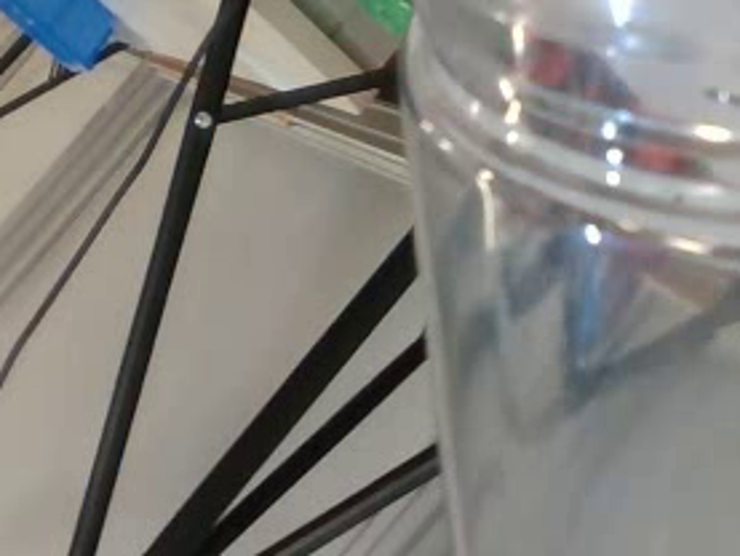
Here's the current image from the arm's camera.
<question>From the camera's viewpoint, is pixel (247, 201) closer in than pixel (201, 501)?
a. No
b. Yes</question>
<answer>a.</answer>
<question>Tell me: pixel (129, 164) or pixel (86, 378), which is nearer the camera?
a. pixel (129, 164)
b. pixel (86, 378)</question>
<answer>b.</answer>
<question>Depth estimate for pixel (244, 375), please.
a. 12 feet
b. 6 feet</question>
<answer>b.</answer>
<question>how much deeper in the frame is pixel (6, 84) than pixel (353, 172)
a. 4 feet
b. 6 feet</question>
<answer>a.</answer>
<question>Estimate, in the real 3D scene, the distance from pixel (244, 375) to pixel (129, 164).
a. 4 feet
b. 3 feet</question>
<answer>b.</answer>
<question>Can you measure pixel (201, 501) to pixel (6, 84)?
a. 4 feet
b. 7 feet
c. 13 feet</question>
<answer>b.</answer>
